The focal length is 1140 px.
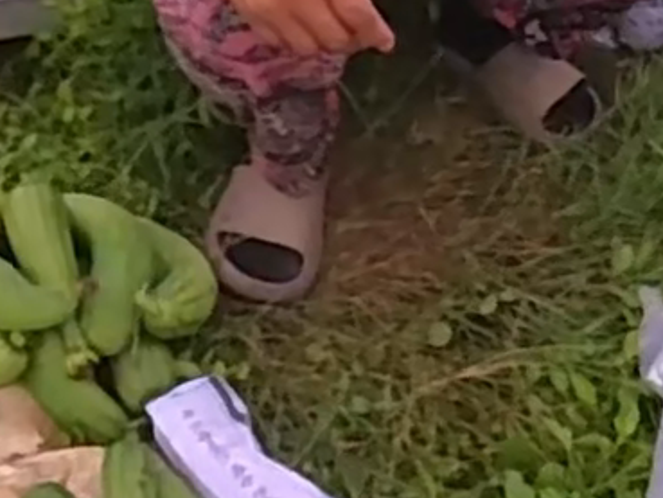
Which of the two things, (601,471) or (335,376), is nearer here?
(601,471)

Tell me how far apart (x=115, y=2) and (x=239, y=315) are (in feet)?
1.12

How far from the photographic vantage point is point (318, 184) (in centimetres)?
113.5

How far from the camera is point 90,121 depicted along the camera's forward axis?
116.3cm

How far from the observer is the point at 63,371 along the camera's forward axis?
3.164ft

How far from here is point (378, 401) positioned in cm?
93.7

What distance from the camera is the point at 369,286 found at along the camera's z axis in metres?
1.06

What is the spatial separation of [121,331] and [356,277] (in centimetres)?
22.3

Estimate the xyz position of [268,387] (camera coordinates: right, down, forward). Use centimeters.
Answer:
(-5.0, 11.4, 98.5)

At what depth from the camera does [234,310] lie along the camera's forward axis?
1060 mm

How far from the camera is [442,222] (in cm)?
105.6

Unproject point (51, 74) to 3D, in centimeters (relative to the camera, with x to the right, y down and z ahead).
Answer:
(-27.3, -17.4, 117.1)

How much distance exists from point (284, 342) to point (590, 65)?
0.47 meters

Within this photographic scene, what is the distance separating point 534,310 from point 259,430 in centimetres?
24.8

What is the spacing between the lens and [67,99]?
116.4 cm

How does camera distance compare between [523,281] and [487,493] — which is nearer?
[487,493]

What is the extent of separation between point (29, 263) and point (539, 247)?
1.431 ft

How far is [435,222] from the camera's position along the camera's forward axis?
3.453 feet

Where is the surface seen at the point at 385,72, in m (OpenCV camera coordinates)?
(0.059, -0.191, 1.236)

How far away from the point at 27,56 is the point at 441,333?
54.0 centimetres
